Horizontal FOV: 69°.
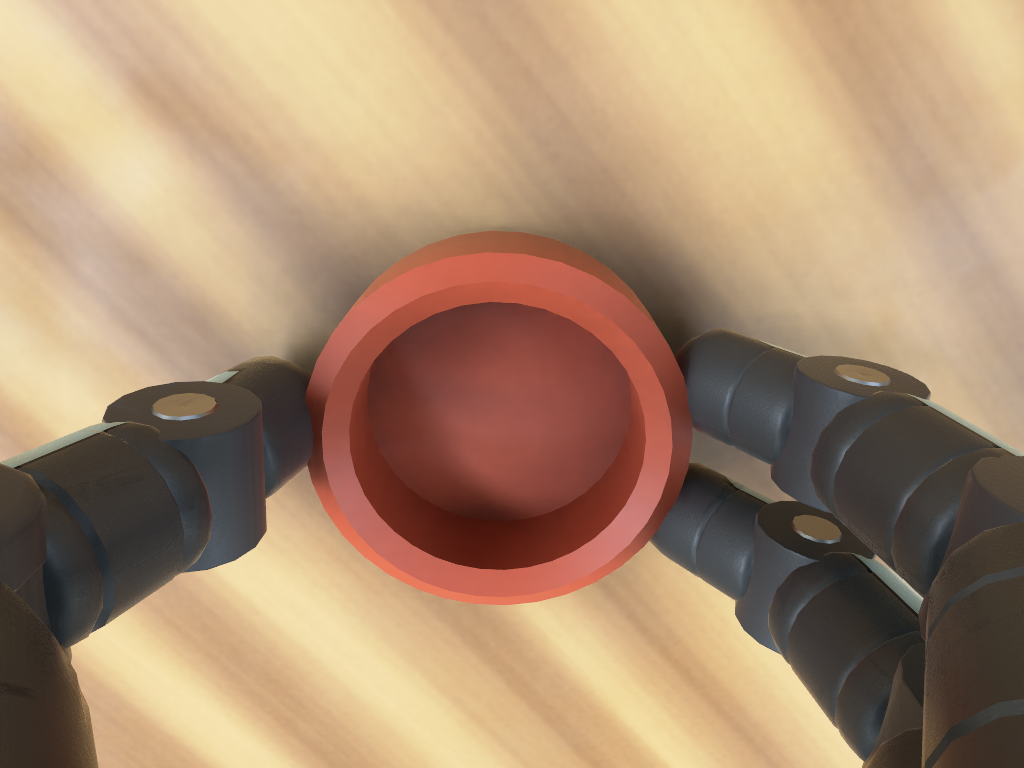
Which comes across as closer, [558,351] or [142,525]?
[142,525]

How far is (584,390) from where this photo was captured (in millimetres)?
161

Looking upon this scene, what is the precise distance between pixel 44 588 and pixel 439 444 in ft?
0.281

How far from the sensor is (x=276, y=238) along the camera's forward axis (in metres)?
0.155

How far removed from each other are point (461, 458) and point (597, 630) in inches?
2.42

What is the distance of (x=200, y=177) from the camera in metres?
0.150

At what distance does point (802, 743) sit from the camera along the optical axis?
20.2 centimetres

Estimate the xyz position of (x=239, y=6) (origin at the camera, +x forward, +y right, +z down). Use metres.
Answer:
(0.139, -0.051, -0.071)

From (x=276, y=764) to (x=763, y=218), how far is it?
0.192m

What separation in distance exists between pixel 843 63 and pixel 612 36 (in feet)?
0.146

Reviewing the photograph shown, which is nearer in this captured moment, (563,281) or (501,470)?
(563,281)

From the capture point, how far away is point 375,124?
0.480ft

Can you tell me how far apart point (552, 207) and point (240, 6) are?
0.070 meters

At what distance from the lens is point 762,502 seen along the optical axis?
0.144m

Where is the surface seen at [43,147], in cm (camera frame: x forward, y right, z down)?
(14.9, -9.4, -4.8)

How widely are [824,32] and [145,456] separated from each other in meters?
0.140

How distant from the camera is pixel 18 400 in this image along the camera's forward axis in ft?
0.553

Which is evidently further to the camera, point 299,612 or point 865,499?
point 299,612

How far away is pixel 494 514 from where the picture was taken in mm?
172

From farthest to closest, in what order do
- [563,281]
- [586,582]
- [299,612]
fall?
1. [299,612]
2. [586,582]
3. [563,281]

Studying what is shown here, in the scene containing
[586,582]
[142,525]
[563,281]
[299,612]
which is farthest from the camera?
[299,612]

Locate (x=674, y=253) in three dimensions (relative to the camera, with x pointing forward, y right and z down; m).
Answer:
(0.155, 0.034, -0.027)

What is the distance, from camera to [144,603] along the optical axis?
0.188m
